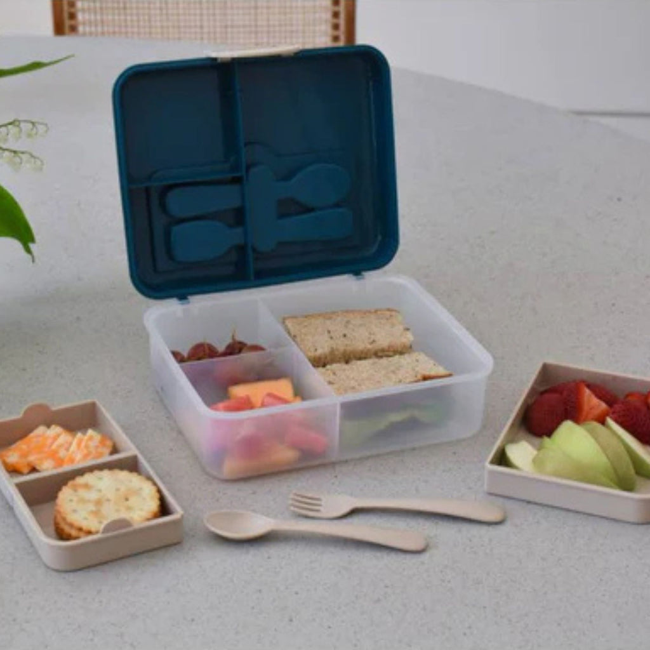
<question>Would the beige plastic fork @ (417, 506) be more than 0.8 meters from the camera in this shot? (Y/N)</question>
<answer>Y.</answer>
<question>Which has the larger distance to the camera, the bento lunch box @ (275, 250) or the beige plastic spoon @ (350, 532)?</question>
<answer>bento lunch box</answer>
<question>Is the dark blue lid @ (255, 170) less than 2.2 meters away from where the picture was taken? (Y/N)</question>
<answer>Y.</answer>
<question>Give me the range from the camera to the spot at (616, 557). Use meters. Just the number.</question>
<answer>1.246</answer>
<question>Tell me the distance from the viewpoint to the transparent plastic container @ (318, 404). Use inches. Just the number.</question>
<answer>51.9</answer>
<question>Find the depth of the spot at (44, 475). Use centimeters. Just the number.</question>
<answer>127.3</answer>
